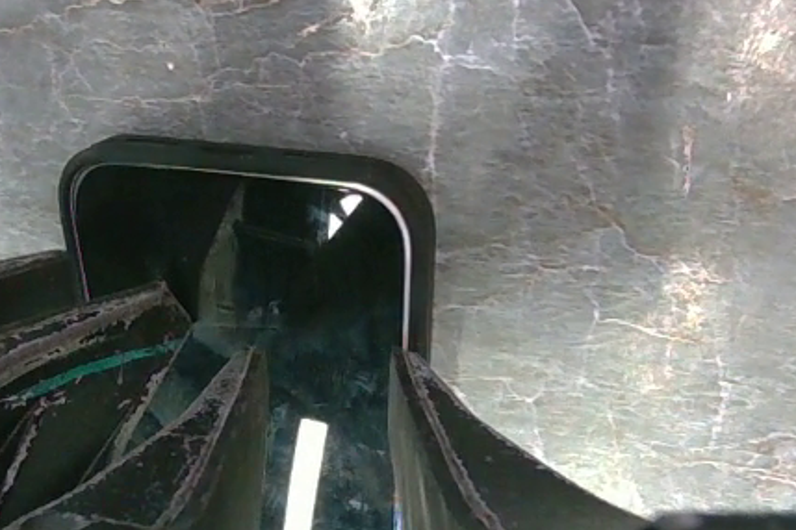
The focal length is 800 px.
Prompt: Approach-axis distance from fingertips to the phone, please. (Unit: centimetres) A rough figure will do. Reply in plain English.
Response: It's 2 centimeters.

